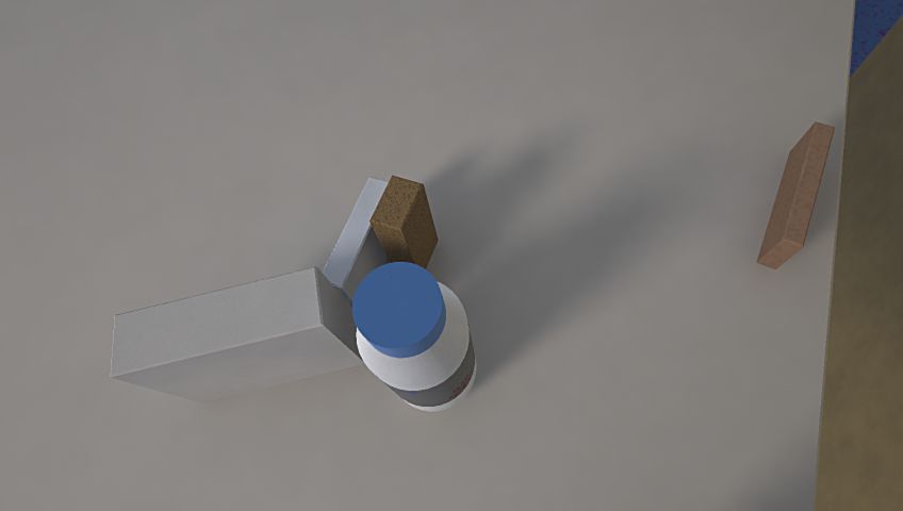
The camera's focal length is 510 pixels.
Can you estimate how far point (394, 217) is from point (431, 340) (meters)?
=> 0.073 meters
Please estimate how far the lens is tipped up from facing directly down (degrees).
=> 25°
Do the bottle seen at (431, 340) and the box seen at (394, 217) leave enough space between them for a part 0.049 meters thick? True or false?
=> False
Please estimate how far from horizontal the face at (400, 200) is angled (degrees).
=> 0°
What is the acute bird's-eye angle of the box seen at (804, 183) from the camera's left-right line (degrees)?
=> 63°
